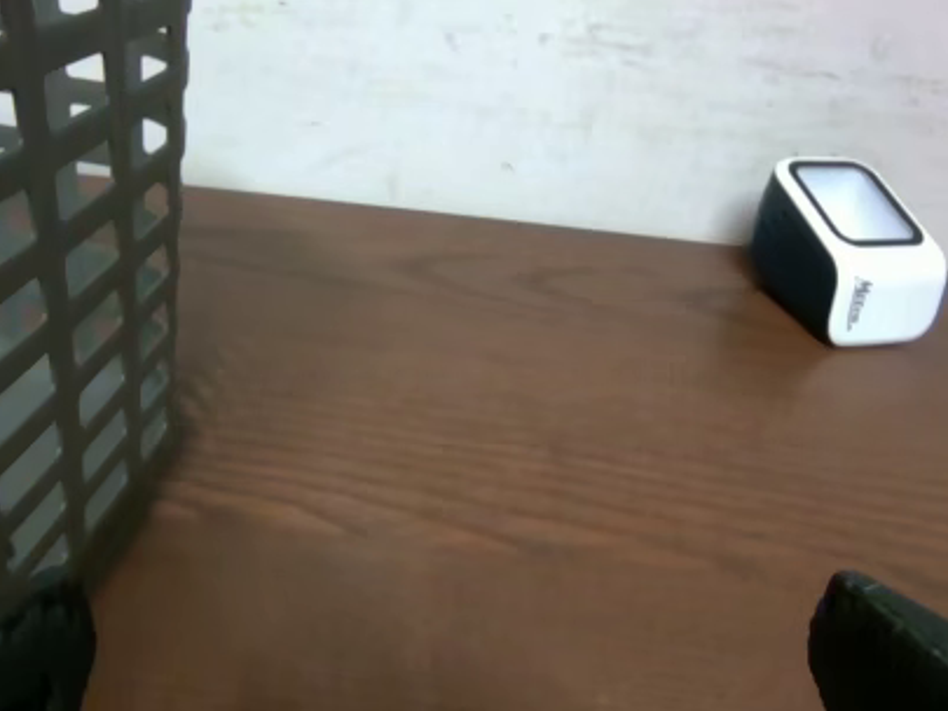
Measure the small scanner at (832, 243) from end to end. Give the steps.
Physical size ~ 14.0 cm
Edge pixels: (766, 185), (928, 328)
Size in the image = sqrt((928 - 766)**2 + (328 - 185)**2) = 216 px
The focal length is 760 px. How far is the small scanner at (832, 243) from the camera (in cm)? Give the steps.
Distance = focal length * physical size / size in the image = 760 * 14.0 / 216 = 49.3 cm
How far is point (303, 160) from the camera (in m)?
0.603
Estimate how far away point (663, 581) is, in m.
0.315
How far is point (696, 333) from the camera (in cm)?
49.2
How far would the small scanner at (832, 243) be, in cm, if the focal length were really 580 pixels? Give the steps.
Distance = focal length * physical size / size in the image = 580 * 14.0 / 216 = 37.6 cm
